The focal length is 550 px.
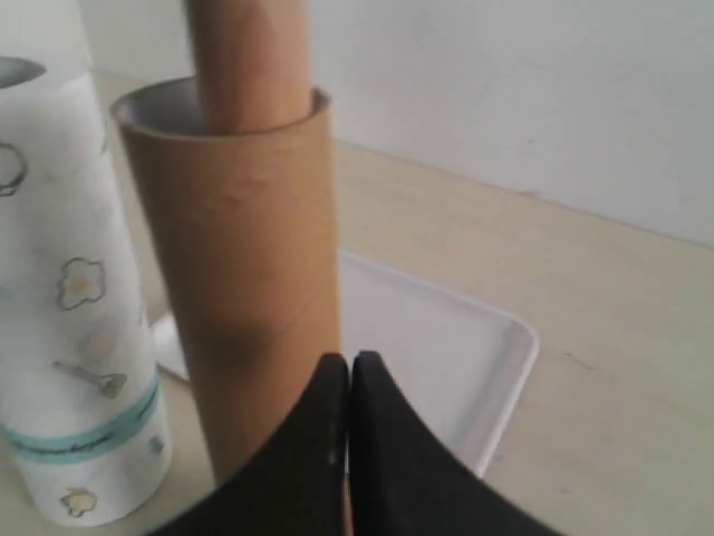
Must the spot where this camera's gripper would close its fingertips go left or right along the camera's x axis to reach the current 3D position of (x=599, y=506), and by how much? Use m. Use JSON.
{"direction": "right", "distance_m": 0.144}

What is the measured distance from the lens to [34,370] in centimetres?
23.5

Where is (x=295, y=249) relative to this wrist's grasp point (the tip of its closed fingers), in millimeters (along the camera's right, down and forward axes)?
(-14, -31, 12)

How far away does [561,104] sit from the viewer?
577mm

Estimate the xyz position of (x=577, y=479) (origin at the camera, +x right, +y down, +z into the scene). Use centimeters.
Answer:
(13.6, 14.4, 34.0)

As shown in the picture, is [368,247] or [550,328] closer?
[550,328]

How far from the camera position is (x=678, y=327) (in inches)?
18.01

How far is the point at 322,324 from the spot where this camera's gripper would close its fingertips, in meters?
0.035

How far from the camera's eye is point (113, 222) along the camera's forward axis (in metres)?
0.234

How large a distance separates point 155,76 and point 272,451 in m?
0.922

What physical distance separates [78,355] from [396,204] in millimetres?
433

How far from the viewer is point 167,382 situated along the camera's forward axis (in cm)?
39.9

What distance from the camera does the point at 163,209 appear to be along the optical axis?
0.124 metres

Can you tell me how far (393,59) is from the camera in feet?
2.182

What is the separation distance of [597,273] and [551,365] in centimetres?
14.4

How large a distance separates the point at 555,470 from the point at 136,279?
0.272m

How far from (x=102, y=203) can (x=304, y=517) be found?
0.643ft

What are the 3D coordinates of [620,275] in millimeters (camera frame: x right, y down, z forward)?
(248, 29, 518)

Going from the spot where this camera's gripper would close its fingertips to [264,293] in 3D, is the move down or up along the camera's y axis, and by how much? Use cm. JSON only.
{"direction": "up", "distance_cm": 2.0}

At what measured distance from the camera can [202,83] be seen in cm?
11.8

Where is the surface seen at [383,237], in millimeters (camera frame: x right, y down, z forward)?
(29, -7, 570)

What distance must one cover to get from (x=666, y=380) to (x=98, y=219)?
396 millimetres

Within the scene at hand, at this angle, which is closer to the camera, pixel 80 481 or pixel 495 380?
pixel 80 481

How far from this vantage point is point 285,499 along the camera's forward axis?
0.065m

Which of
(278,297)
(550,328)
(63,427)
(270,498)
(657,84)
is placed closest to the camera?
(270,498)

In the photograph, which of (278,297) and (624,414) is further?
(624,414)

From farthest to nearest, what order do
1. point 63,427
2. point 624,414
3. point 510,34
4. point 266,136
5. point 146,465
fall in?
point 510,34
point 624,414
point 146,465
point 63,427
point 266,136
